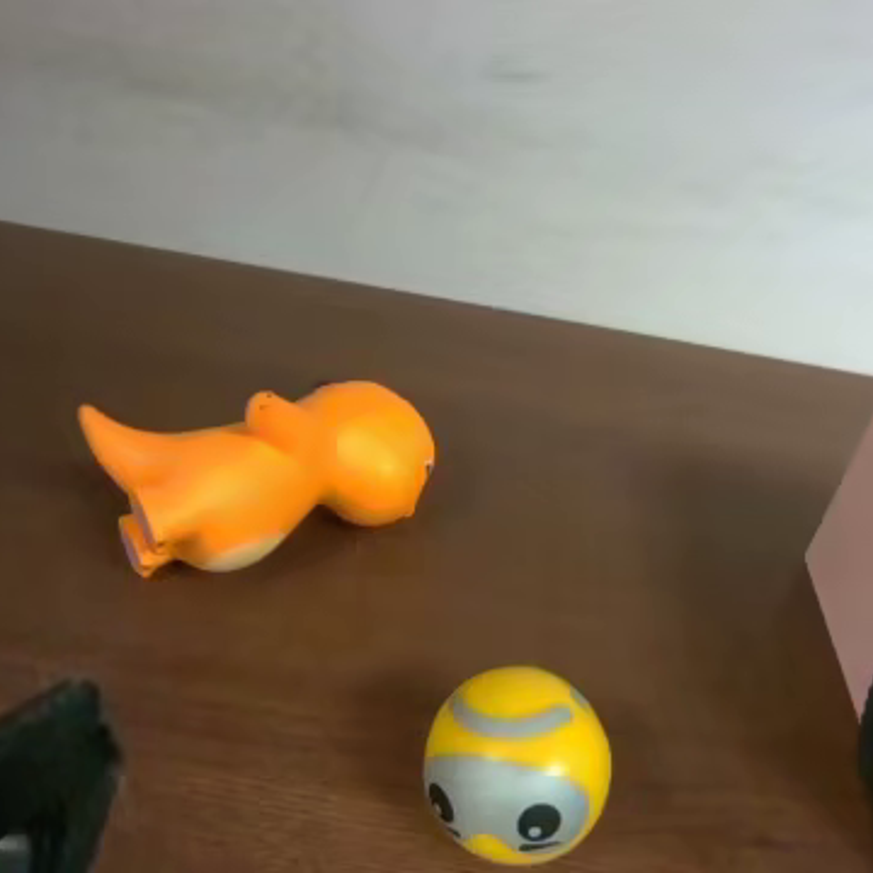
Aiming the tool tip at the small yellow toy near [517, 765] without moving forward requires seven millimetres right and one hundred seven millimetres down.
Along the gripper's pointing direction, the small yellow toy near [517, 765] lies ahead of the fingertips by eighty-seven millimetres.
